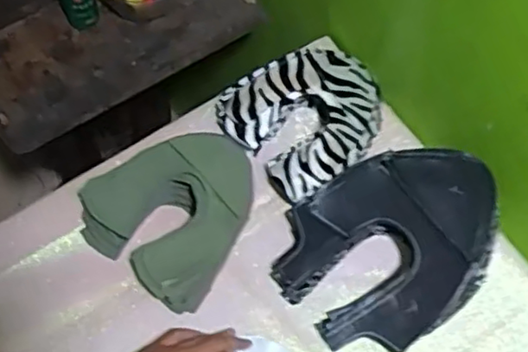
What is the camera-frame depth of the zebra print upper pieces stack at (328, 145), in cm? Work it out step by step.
Edges: (247, 152), (363, 65)
Real size across the view ≈ 17.3 cm
Apparent size = √((363 − 247)² + (152 − 65)²) = 145 px
Focal length ≈ 640 px
Distance from the camera = focal length × real size / apparent size = 640 × 17.3 / 145 = 76.4 cm
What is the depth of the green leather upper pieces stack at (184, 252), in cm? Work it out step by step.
Edges: (244, 149), (138, 281)
Real size across the view ≈ 19.2 cm
Apparent size = √((244 − 138)² + (281 − 149)²) = 169 px
Distance from the camera = focal length × real size / apparent size = 640 × 19.2 / 169 = 72.7 cm
